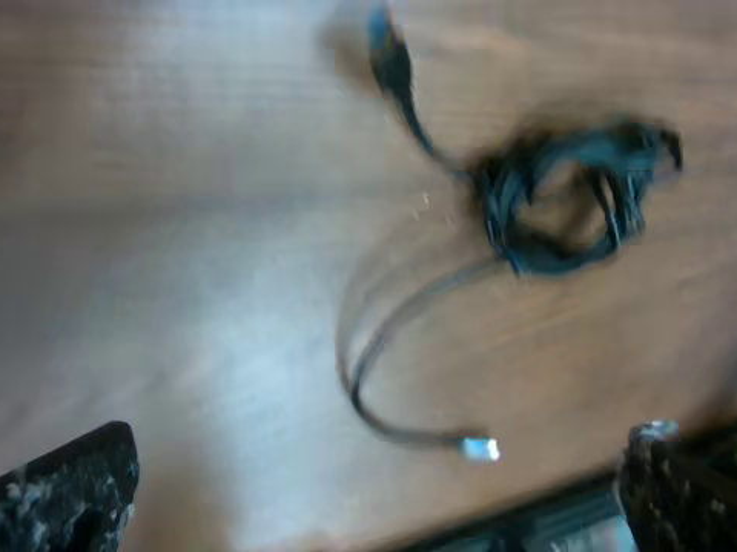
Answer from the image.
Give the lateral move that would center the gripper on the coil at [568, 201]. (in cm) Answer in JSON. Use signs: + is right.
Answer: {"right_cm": 11}
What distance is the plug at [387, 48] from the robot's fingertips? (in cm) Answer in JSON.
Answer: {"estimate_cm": 17}
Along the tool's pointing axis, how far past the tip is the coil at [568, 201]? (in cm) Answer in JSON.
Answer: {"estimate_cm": 23}
